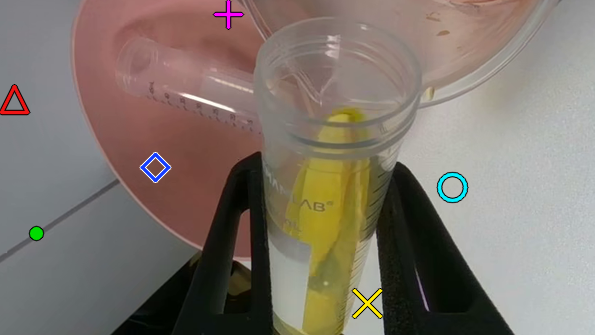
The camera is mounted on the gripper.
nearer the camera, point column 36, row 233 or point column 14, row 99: point column 14, row 99
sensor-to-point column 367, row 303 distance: 33.4 cm
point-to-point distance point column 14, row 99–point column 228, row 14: 15.4 cm
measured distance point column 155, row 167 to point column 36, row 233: 16.8 cm
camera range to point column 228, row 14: 24.7 cm
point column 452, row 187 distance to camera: 25.1 cm
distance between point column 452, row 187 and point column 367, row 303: 12.4 cm
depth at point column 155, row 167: 27.7 cm
